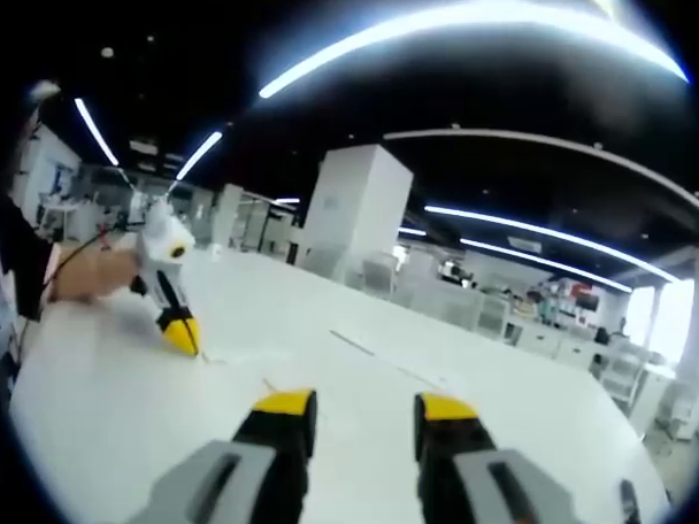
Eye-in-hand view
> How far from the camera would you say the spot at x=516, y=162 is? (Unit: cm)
238 centimeters
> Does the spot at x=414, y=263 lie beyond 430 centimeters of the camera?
no
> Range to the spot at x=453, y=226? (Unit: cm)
452 centimeters
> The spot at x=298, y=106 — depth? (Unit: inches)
99 inches
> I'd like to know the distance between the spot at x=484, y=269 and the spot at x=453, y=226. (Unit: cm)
116 centimeters
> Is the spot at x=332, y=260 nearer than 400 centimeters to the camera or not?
yes
